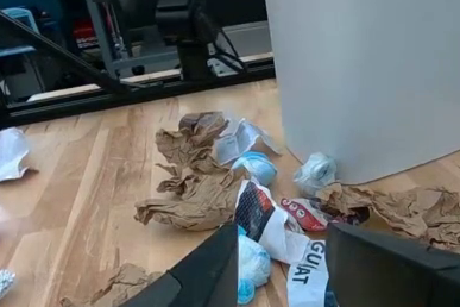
Moving the scraps horizontally to reach the bin seen at 386,63: right or left? right
in the photo, does the bin seen at 386,63 have to go down or up to get to the scraps? down
